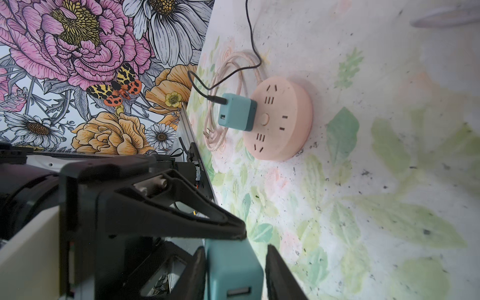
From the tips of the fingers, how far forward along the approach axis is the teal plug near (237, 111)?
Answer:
Roughly 161 mm
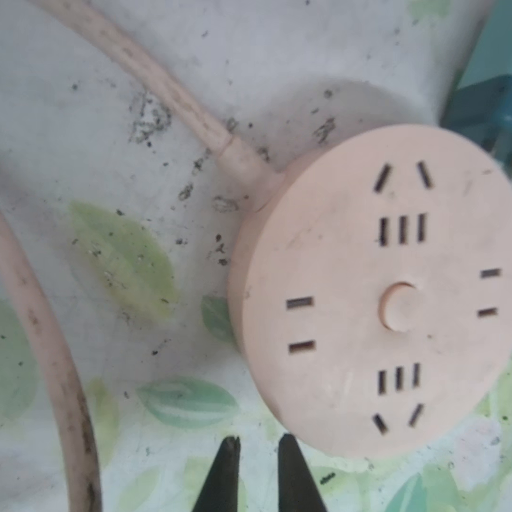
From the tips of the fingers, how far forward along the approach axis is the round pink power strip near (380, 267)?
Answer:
Roughly 23 mm
